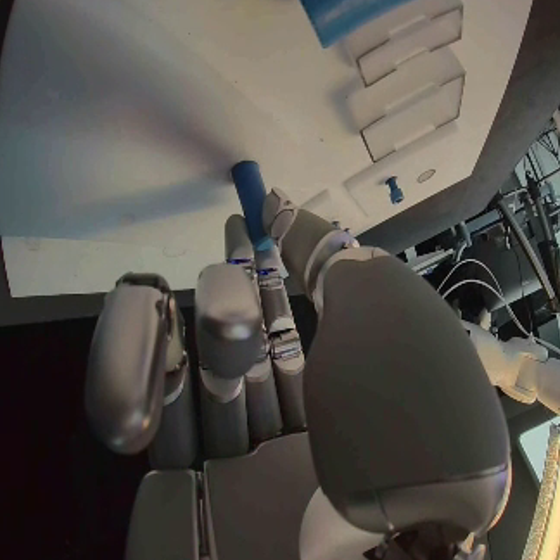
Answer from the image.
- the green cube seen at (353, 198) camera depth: not in this picture
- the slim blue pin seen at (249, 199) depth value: 123 mm
